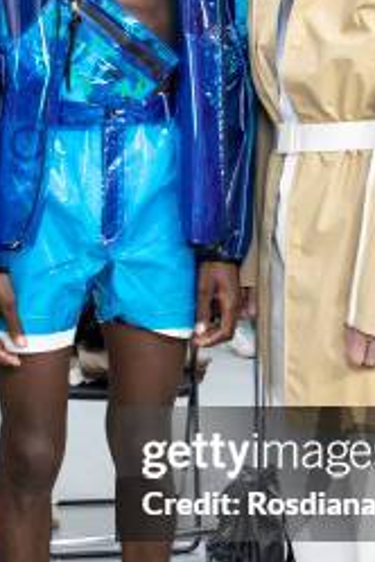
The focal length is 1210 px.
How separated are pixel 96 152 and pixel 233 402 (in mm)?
3017

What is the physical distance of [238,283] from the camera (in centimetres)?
203

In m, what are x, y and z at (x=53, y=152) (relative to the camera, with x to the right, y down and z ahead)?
(-0.21, -0.20, 1.91)

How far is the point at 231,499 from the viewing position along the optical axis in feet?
9.64

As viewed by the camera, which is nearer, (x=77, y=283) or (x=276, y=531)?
(x=77, y=283)

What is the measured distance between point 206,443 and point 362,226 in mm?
1672

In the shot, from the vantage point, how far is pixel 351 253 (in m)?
1.76

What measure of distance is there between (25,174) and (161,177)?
0.74 ft

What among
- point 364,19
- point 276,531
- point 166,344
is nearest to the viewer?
point 364,19

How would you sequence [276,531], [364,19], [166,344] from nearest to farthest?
[364,19]
[166,344]
[276,531]

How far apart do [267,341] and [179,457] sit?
0.31 meters

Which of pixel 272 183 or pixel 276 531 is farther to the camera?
pixel 276 531

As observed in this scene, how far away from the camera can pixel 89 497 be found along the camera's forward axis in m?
3.66

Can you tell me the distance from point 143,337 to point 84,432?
246cm

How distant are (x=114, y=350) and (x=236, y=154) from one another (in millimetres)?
384

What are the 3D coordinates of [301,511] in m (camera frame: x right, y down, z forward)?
(0.19, 0.38, 2.01)

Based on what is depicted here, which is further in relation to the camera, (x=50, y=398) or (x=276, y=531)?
(x=276, y=531)

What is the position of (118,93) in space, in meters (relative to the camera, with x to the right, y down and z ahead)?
(-0.11, -0.30, 1.92)

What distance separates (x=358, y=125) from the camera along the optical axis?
5.78ft

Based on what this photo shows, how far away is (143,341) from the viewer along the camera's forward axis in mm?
1999

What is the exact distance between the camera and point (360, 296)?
5.58 ft

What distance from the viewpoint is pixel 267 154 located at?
2003mm

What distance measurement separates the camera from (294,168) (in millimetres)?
1850
